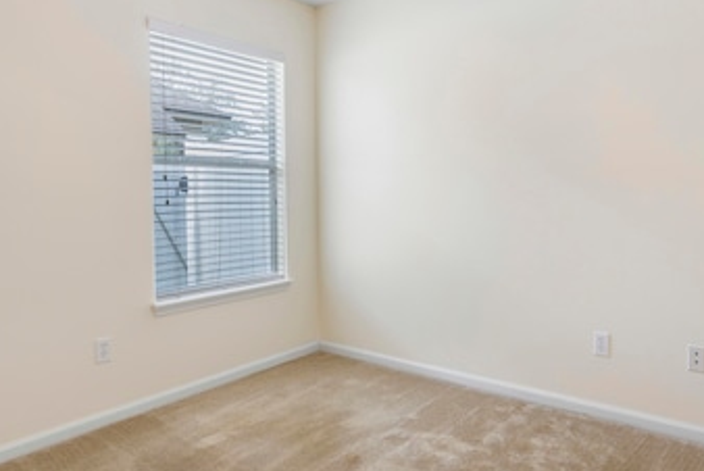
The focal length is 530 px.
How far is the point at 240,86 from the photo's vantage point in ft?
11.4

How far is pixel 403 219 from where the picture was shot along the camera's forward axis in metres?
3.48

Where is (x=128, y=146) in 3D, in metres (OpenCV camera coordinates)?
(-1.17, -0.49, 2.98)

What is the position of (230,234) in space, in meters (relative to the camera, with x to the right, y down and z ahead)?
(-0.75, -0.02, 3.55)

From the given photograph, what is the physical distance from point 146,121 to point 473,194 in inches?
74.7

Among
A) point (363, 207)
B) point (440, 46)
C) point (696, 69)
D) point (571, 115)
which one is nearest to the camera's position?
point (696, 69)

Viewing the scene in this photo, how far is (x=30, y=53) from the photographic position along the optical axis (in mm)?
2616

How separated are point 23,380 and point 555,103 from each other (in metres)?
2.93

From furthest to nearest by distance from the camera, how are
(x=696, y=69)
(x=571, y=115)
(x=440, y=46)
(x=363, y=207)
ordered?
(x=363, y=207), (x=440, y=46), (x=571, y=115), (x=696, y=69)

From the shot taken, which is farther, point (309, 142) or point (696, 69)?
point (309, 142)

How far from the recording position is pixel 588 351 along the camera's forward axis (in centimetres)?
269

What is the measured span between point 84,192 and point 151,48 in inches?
34.4

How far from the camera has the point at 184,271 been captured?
3.33 m

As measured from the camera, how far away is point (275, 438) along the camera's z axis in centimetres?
272

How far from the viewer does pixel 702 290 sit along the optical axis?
7.49 feet

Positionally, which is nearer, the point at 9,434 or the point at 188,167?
the point at 9,434

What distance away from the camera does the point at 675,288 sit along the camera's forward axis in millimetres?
2364

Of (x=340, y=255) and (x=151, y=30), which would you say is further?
(x=340, y=255)

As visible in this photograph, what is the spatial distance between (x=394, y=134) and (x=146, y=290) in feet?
5.72

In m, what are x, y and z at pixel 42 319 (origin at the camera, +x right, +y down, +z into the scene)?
(-1.44, 0.38, 2.75)

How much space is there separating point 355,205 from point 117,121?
1.56 meters

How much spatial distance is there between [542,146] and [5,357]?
279cm

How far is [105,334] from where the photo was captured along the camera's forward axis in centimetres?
297
